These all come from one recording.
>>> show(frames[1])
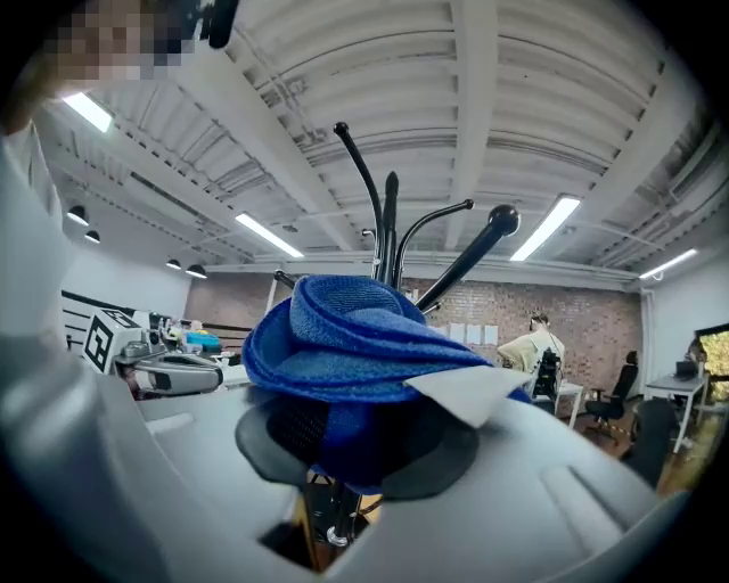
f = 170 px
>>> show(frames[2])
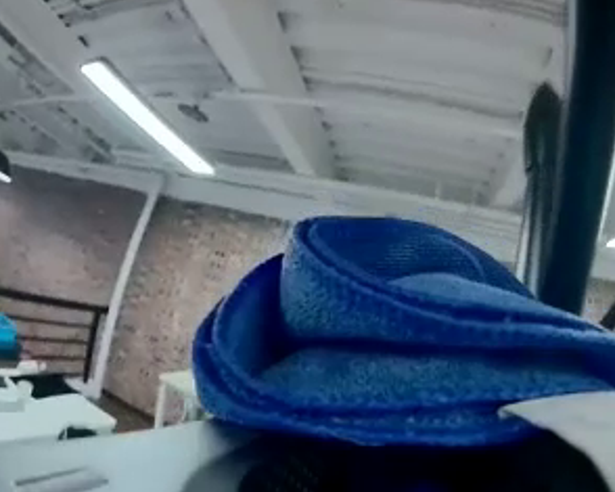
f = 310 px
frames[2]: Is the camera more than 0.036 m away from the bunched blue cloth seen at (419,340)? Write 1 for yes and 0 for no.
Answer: 1
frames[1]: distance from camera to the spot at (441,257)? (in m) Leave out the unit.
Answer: 2.30
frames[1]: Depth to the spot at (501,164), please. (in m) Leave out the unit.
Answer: 1.09
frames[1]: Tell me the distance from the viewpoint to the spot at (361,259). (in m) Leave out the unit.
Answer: 2.85
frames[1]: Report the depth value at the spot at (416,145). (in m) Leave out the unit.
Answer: 1.17
